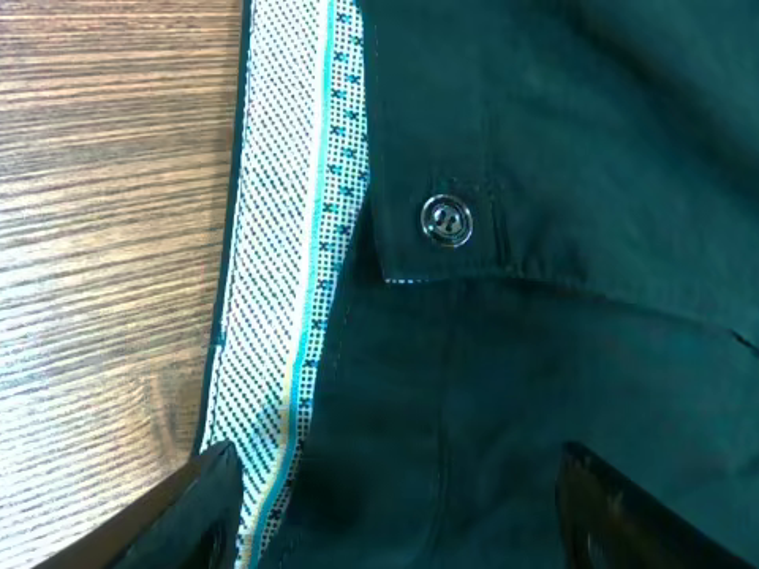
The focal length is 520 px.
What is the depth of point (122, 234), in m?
0.116
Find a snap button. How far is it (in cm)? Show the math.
Location: (446, 220)
Opposite edges: (446, 195), (446, 245)
Size in pixels = 245 − 195 = 50 px
Real size ≈ 1.3 cm
Depth = focal length × real size / size in pixels = 520 × 1.3 / 50 = 13.5 cm
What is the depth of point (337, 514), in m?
0.124
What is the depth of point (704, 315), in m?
0.169
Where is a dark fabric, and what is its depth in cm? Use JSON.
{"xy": [661, 315], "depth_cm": 16.4}
